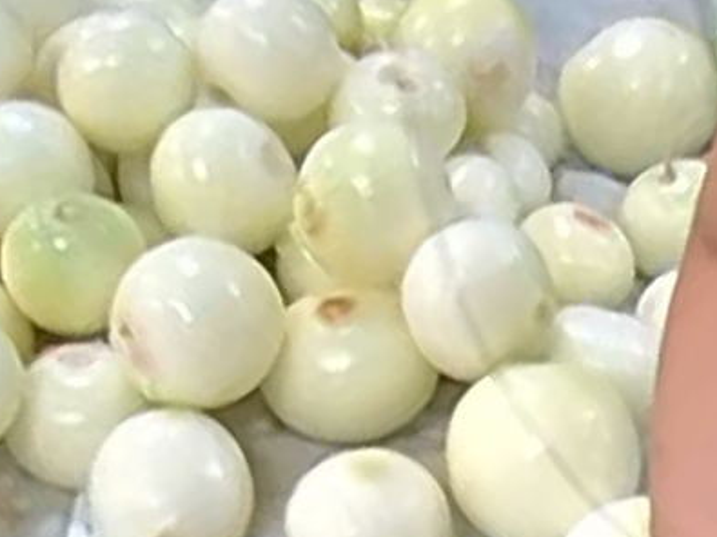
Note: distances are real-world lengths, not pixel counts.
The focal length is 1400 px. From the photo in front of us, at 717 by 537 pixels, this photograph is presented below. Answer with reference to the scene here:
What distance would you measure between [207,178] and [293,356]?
12.9 cm

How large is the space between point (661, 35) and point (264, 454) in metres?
0.400

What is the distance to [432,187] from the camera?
0.674 metres

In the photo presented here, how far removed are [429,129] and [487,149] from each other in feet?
0.205

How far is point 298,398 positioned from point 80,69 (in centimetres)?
21.5

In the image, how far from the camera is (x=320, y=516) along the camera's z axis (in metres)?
0.589

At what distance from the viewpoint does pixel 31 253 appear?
2.242 feet

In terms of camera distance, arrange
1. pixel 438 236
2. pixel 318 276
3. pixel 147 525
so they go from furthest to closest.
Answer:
1. pixel 318 276
2. pixel 438 236
3. pixel 147 525

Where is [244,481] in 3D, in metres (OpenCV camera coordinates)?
(-0.050, 0.094, 0.623)

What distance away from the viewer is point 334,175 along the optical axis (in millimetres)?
664

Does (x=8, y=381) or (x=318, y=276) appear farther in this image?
(x=318, y=276)

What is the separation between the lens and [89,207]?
2.255ft

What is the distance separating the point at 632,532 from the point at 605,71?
421mm

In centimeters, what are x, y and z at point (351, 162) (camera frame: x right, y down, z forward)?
(-0.3, -5.0, 66.9)

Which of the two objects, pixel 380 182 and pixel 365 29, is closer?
pixel 380 182

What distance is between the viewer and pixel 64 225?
26.71 inches

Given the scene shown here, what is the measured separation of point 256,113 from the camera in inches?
29.32

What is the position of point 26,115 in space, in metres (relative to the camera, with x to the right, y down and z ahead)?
(-0.165, -0.077, 0.733)

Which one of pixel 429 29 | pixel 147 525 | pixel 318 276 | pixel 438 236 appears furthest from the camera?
pixel 429 29

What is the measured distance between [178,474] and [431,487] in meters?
0.106

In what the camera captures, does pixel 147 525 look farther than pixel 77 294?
No

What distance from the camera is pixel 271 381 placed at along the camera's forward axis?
0.654m

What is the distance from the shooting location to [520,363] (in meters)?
0.638
